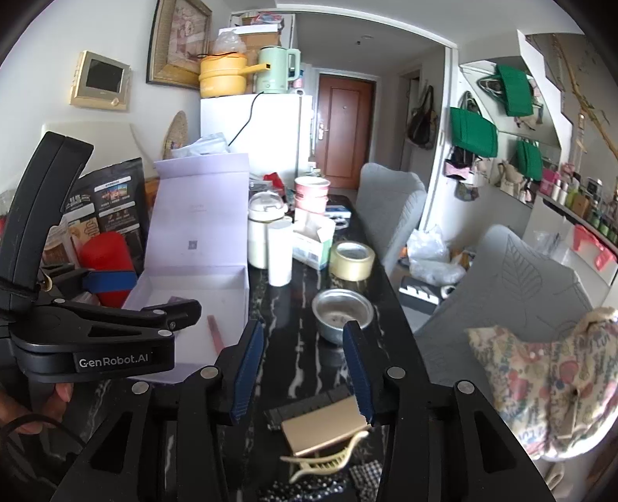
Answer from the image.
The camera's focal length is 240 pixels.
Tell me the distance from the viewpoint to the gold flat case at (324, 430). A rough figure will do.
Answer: about 21 cm
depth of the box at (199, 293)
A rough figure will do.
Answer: about 45 cm
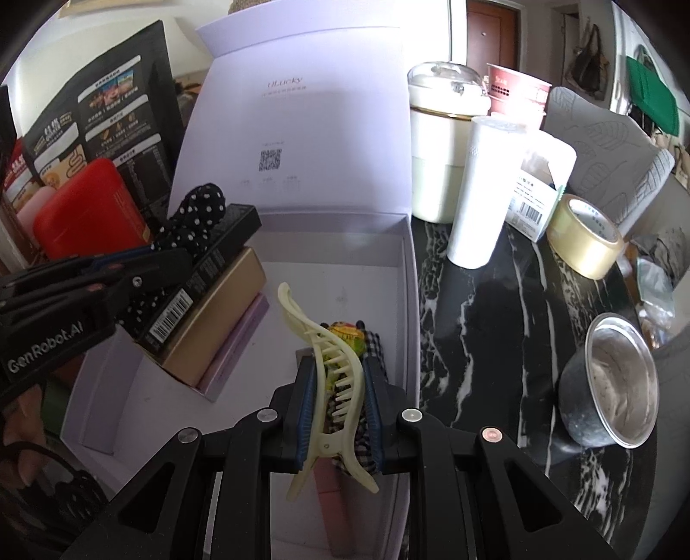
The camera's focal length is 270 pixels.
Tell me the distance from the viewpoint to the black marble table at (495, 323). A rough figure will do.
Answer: about 19 cm
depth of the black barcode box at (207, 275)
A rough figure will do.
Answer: about 15 cm
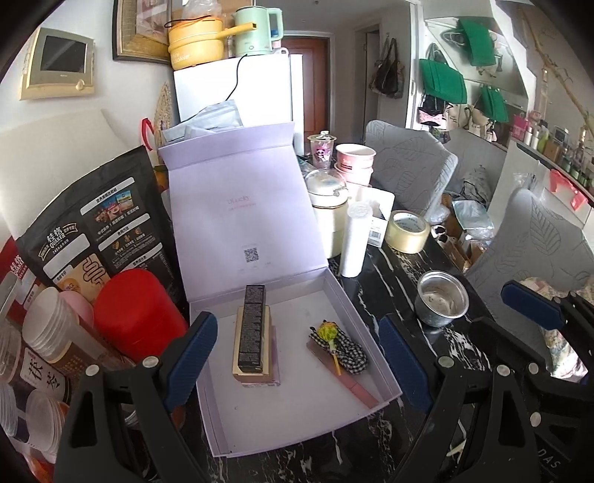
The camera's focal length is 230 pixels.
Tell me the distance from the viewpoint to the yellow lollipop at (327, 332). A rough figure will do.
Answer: about 29 cm
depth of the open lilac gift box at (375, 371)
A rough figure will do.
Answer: about 26 cm
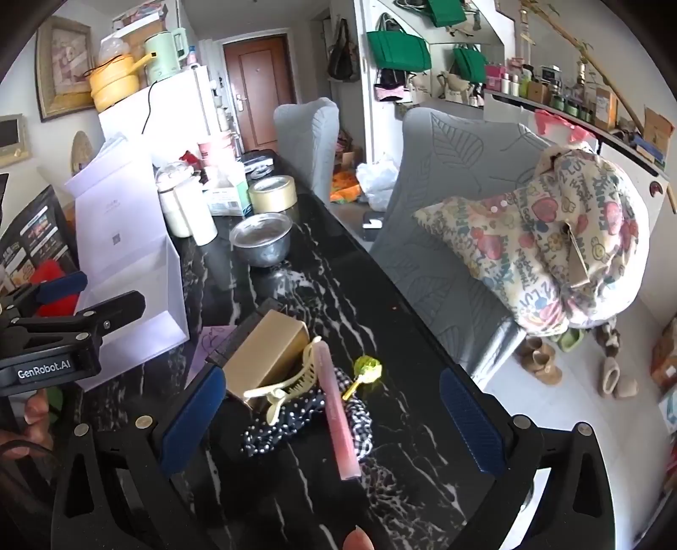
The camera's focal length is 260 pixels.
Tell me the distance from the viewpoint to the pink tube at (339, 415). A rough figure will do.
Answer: about 19 cm
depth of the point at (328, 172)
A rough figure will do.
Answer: about 64 cm
